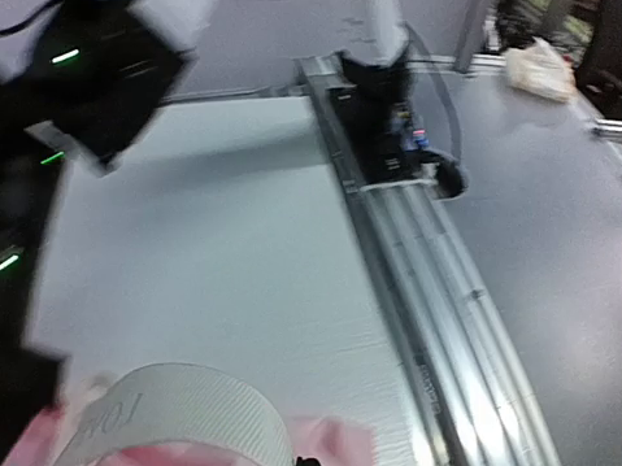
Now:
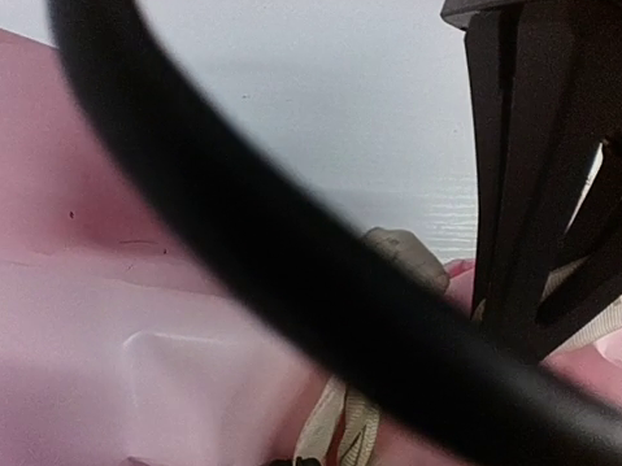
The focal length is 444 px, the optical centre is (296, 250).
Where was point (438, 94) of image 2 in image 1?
[170, 307]
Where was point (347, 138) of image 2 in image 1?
[115, 348]
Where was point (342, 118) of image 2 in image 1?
[113, 336]
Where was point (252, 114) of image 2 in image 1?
[69, 340]
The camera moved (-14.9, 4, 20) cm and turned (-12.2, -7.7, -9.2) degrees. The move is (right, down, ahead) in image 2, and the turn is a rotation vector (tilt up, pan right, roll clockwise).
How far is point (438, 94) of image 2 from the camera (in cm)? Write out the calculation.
In image 1: (170, 307)
Lens distortion: too large to triangulate
Depth ~ 23.7 cm
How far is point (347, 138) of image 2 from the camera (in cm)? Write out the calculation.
In image 1: (115, 348)
Lens distortion: too large to triangulate
Depth ~ 21.9 cm
